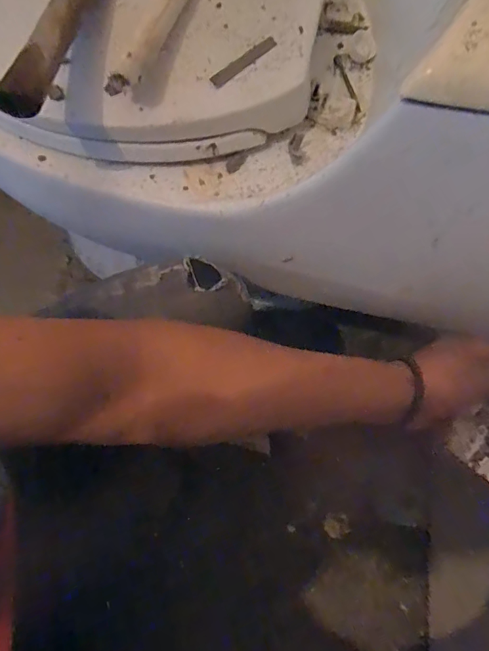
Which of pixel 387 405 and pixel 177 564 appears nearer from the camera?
pixel 387 405

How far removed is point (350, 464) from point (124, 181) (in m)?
0.54

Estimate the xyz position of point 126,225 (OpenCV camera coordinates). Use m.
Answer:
(-0.128, -0.108, 0.454)

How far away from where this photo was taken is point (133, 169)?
40.1 cm

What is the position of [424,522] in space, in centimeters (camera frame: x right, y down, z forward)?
(26.8, 29.4, 68.5)

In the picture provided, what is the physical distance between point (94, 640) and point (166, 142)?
0.64 m

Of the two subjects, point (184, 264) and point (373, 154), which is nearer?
point (373, 154)

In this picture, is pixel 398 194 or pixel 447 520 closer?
pixel 398 194

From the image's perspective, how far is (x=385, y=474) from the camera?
0.70 metres

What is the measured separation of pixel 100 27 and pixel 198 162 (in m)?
0.14

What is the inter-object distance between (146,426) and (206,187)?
0.23 m

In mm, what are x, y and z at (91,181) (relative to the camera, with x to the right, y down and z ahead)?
(-146, -138, 398)

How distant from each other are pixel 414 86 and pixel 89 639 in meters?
0.72

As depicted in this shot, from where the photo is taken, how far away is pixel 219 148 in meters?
0.39

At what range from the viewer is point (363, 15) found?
1.615 feet

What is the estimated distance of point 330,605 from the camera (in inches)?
26.13

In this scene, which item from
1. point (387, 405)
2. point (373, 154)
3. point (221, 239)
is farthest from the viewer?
point (221, 239)

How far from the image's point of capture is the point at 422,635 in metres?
0.64

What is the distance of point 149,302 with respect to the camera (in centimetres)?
36.1

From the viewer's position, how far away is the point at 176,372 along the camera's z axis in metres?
0.30

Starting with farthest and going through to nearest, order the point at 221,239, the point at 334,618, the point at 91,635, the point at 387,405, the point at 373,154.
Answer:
1. the point at 334,618
2. the point at 91,635
3. the point at 221,239
4. the point at 387,405
5. the point at 373,154

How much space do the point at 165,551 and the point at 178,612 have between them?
7.9 centimetres

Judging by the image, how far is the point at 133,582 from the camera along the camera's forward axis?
629 mm
